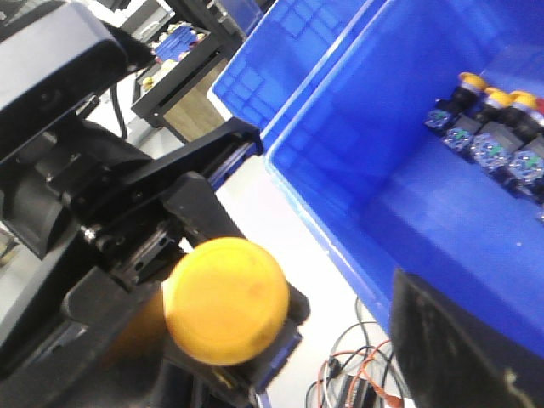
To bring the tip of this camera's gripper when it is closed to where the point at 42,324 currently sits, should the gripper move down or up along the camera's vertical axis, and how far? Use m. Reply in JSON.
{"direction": "down", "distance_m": 0.019}

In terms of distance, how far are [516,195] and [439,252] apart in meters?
0.09

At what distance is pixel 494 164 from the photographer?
0.39m

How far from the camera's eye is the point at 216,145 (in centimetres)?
20.3

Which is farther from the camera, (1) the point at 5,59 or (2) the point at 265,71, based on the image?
(2) the point at 265,71

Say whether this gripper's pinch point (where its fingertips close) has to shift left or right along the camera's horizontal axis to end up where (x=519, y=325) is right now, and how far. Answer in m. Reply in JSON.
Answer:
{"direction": "right", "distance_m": 0.200}

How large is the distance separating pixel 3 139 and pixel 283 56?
2.602 ft

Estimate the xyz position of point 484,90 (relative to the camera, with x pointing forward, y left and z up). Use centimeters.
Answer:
(49.3, -24.6, 12.3)

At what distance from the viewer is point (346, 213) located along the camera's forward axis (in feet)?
1.81

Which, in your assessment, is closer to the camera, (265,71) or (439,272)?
(439,272)

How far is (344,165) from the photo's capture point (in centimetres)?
52.9

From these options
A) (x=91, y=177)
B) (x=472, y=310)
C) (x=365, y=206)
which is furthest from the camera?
(x=365, y=206)

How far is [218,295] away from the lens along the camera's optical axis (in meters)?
0.12

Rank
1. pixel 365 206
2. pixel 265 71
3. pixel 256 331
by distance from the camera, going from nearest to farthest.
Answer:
1. pixel 256 331
2. pixel 365 206
3. pixel 265 71

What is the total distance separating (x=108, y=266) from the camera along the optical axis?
178 mm

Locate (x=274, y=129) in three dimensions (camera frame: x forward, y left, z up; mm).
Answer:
(544, 1, 86)

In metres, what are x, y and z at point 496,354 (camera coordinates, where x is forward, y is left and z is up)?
(0.075, -0.040, -0.028)

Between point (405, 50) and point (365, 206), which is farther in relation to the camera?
point (365, 206)

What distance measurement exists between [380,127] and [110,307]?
0.43 meters

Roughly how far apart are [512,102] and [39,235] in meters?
0.42

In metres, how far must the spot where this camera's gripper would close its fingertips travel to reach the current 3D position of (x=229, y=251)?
0.02

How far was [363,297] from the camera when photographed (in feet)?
0.93

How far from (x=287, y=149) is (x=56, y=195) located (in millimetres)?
345

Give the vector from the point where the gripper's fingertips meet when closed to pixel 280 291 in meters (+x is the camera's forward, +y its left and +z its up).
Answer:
(0.006, -0.001, 0.003)

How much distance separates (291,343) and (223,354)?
59 mm

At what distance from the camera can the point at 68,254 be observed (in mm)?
169

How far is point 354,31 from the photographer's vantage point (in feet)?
1.55
